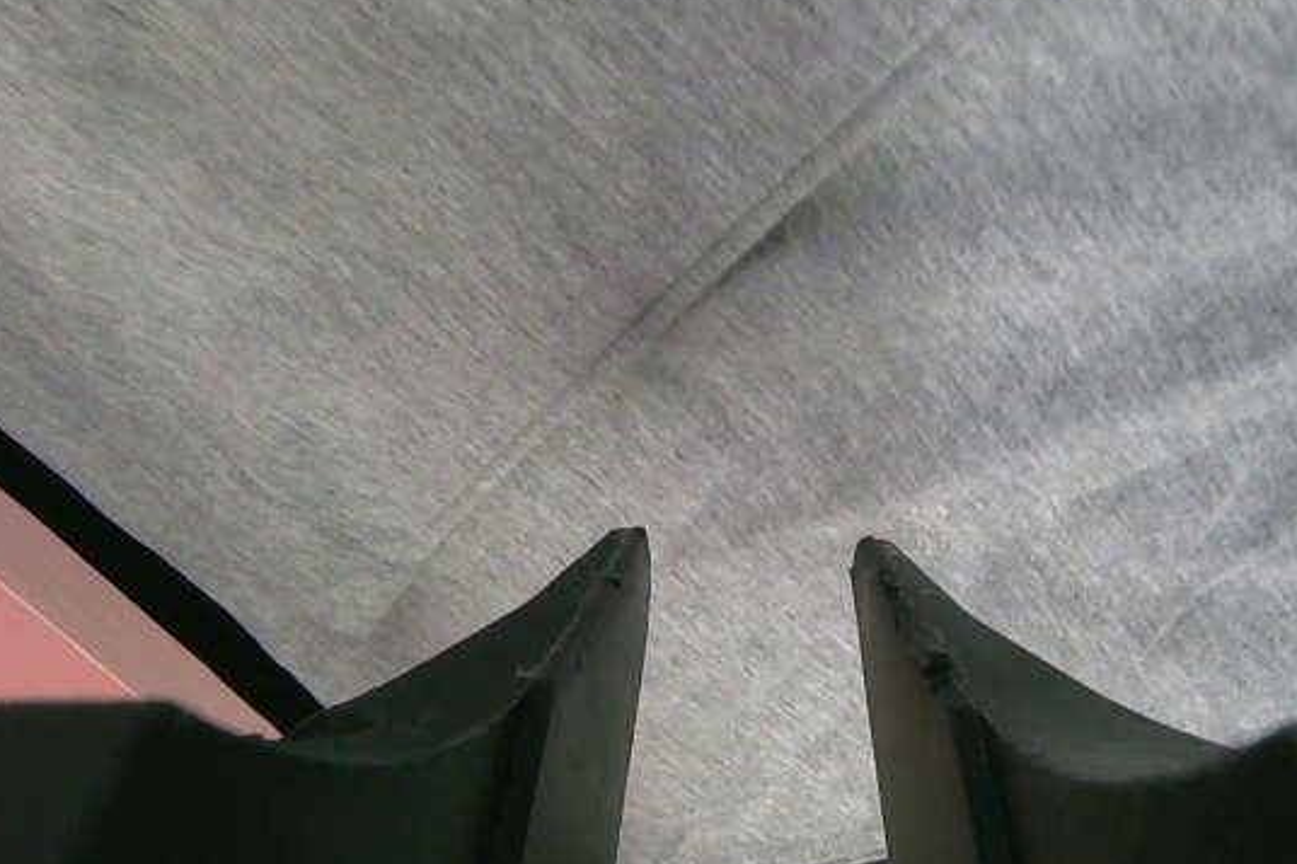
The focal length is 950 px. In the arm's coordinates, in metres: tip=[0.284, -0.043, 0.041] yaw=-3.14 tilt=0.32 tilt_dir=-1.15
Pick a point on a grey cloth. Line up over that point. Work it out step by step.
Grey cloth: pixel (1036, 216)
Spot straight below the gripper: (777, 444)
Error right in the image: about 0.039 m
Error up in the image: about 0.048 m
Image right, in the arm's axes = (cos(yaw), sin(yaw)) = (cos(-3.14), sin(-3.14)) = (-1.000, -0.002)
Image up, in the arm's axes = (-sin(yaw), cos(yaw)) = (0.002, -1.000)
Move = error right * image right + error up * image up = 0.039 * (-1.000, -0.002) + 0.048 * (0.002, -1.000) = (-0.039, -0.048) m
New position = tip + move = (0.284, -0.043) + (-0.039, -0.048) = (0.245, -0.091) m
Length of the move = sqrt((-0.039)^2 + (-0.048)^2) = 0.062 m
Lined up before moving (within 0.02 m)? 0.062 >= 0.02, so no
